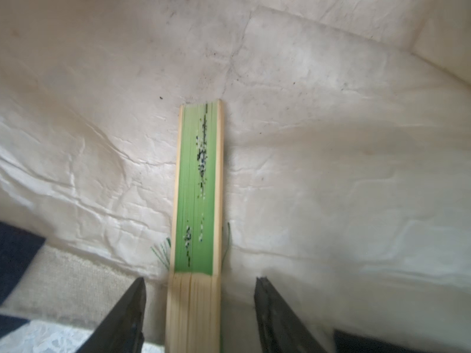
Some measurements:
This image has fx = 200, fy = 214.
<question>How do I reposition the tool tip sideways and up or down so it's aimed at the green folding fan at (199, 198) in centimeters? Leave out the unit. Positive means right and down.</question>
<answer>-0.6, -2.6</answer>
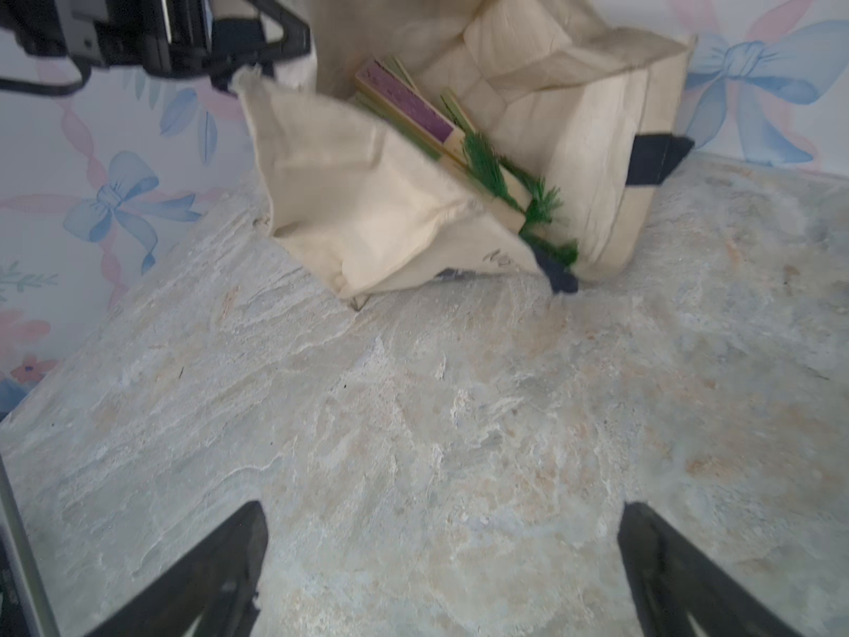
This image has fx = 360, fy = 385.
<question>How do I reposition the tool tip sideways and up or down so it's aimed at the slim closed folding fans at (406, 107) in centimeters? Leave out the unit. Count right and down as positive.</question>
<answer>-4.5, -10.2</answer>
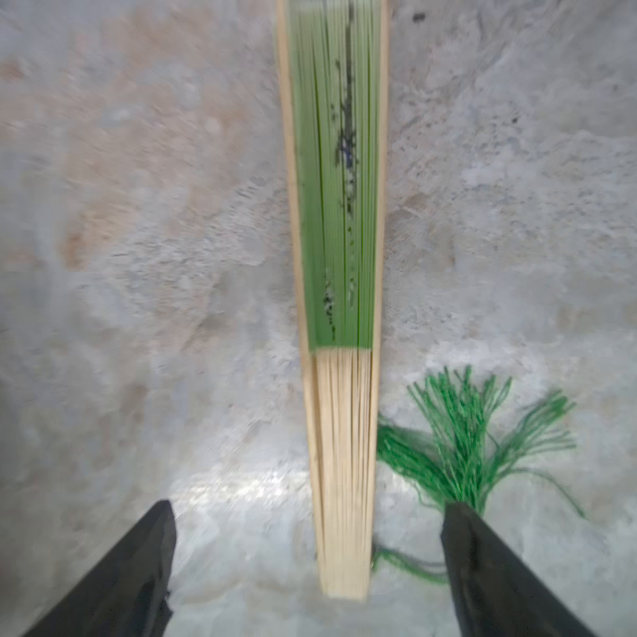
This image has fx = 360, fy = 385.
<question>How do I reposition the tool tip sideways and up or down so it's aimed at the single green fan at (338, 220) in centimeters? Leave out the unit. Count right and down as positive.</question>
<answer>0.4, -6.3</answer>
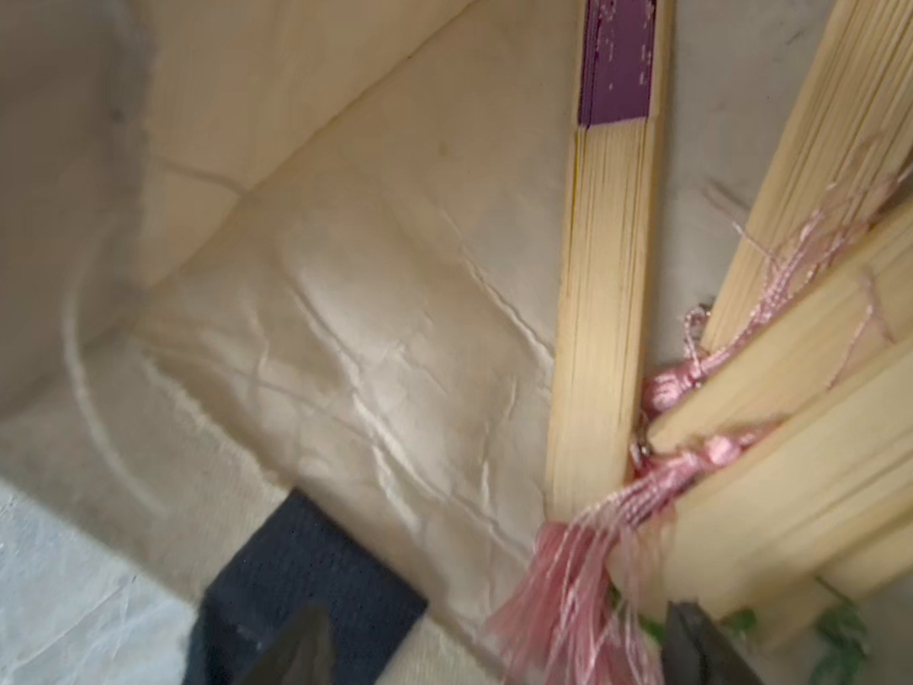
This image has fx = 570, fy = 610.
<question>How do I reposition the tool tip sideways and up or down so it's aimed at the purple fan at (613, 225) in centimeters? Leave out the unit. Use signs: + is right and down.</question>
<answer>2.7, -3.6</answer>
